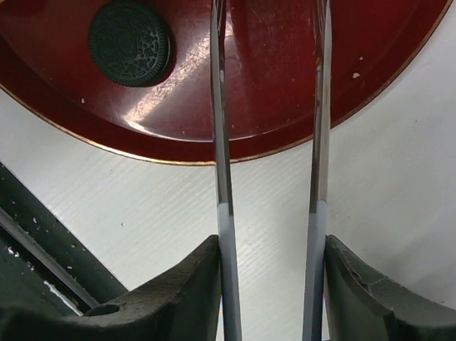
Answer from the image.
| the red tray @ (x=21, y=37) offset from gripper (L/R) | 149 mm to the left |
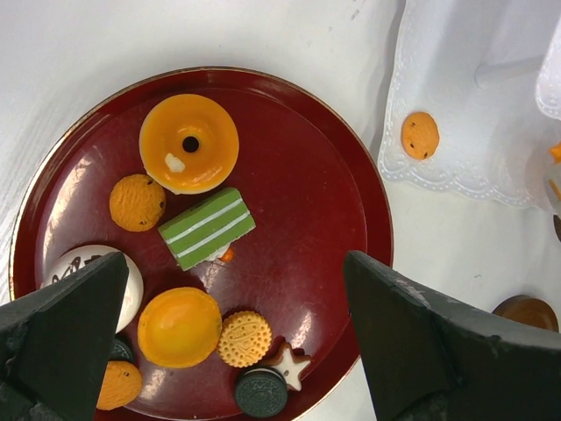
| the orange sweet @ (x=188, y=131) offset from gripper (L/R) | 34 mm to the left |
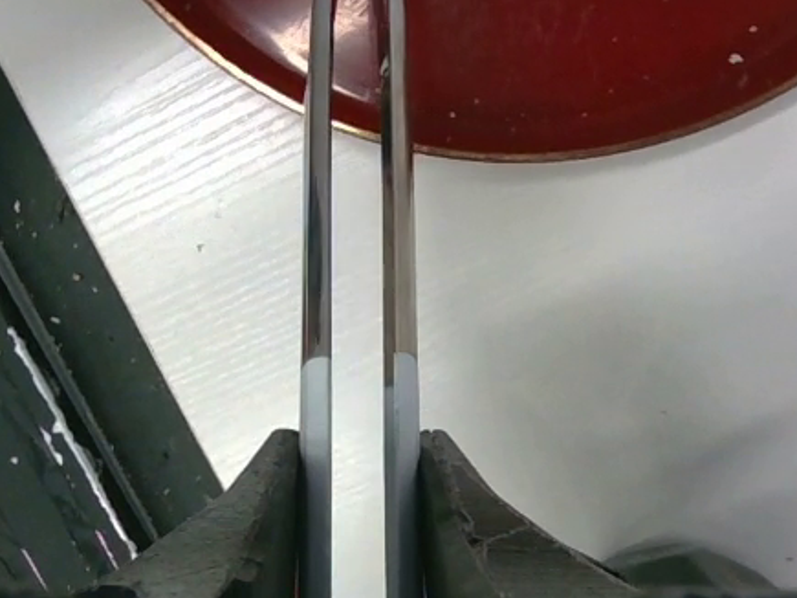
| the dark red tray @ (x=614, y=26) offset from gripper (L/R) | 77 mm to the right |
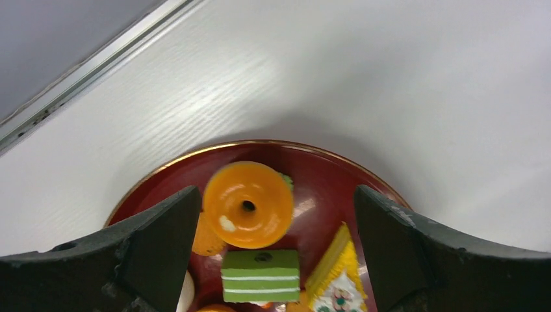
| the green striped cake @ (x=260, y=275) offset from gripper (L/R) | 14 mm to the left |
